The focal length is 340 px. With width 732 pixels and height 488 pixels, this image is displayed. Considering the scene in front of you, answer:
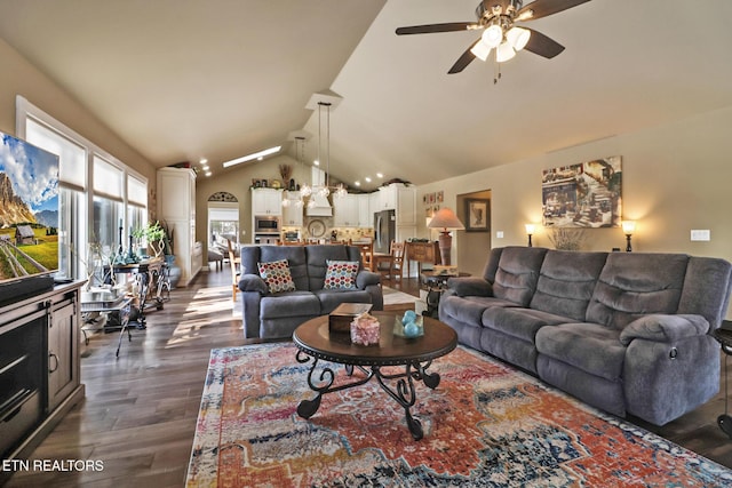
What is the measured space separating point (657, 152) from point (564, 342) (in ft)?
10.8

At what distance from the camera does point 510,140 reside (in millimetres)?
5406

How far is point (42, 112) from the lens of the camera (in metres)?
2.75

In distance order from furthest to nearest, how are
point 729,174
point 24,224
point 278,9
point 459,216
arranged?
point 459,216, point 729,174, point 278,9, point 24,224

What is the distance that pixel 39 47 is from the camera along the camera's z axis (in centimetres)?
244

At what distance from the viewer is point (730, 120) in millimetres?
3461

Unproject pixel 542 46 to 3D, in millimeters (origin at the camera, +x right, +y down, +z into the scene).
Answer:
(1237, -1385, 2389)

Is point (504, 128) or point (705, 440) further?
point (504, 128)

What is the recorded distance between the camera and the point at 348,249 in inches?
180

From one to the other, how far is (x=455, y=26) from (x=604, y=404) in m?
2.61

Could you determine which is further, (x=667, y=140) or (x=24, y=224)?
(x=667, y=140)

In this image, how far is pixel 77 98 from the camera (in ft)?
10.9

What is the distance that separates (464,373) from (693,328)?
4.76 feet

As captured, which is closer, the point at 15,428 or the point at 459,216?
the point at 15,428

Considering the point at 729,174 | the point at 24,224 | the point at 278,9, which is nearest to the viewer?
the point at 24,224

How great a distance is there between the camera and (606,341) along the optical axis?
2.18 meters

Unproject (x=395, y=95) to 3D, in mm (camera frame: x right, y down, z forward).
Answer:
(454, -2315, 5312)

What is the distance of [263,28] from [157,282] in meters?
4.64

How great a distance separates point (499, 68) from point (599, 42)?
91 centimetres

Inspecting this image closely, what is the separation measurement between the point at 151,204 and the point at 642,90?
25.3 ft

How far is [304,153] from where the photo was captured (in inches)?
390

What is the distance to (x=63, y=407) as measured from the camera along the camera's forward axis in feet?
6.79

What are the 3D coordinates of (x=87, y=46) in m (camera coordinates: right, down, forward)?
(-2.12, -1.50, 2.59)
